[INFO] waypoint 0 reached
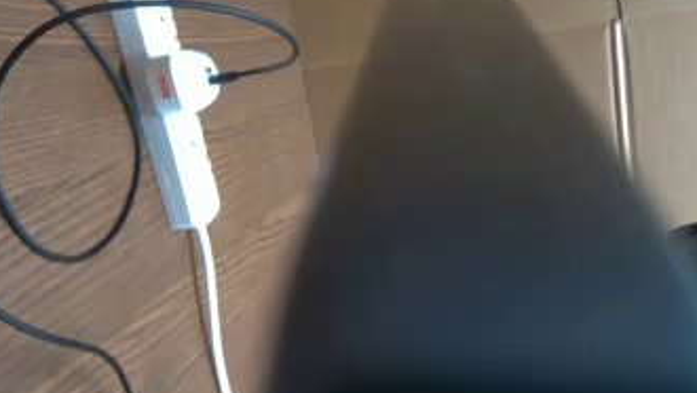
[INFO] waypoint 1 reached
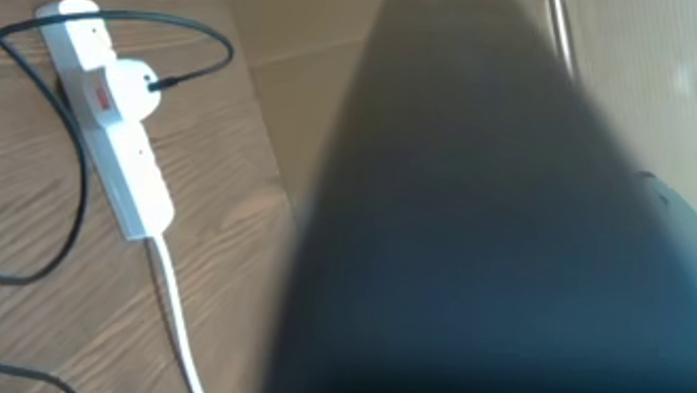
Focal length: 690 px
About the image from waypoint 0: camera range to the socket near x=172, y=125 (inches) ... 23.6
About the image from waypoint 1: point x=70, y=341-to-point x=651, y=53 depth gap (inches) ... 15.1
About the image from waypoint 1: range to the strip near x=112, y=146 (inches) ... 23.4
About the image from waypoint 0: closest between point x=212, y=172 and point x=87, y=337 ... point x=87, y=337
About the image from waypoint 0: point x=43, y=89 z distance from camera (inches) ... 19.4
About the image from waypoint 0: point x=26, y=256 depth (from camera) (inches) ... 17.8
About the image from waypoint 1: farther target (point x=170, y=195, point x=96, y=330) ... point x=170, y=195
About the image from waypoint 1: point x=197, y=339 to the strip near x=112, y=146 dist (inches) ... 8.5
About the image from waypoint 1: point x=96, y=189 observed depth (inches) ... 23.5
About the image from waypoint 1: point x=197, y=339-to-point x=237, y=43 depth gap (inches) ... 11.9
